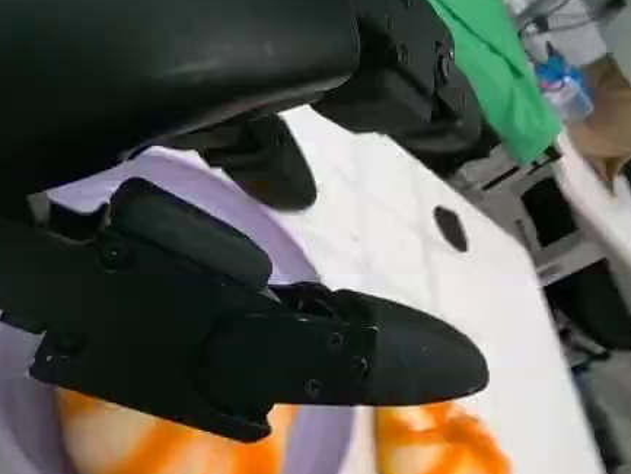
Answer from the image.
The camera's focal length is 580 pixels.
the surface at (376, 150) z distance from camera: 58.8 cm
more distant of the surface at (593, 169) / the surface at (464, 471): The surface at (593, 169)
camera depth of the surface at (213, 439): 21.9 cm
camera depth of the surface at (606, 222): 100.7 cm
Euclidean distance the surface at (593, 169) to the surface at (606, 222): 18.2 cm
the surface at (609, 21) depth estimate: 117.7 cm
